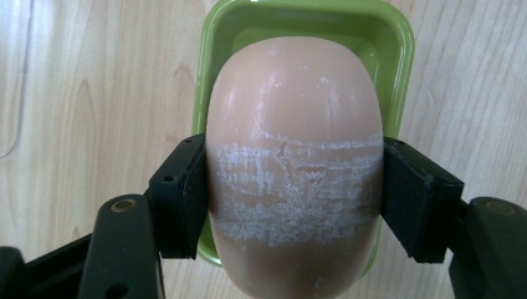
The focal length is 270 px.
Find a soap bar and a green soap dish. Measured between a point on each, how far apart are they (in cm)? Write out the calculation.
Soap bar: at (293, 142), depth ~ 6.5 cm
Green soap dish: at (363, 24), depth ~ 11.6 cm
Difference across the image ~ 6.4 cm
Depth difference = 11.6 - 6.5 = 5.1 cm
Straight-line distance = sqrt(difference across the image**2 + depth difference**2) = sqrt(6.4**2 + 5.1**2) = 8.2 cm
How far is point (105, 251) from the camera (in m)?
0.053
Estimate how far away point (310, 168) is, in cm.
6.6
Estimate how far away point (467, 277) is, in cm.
6.1
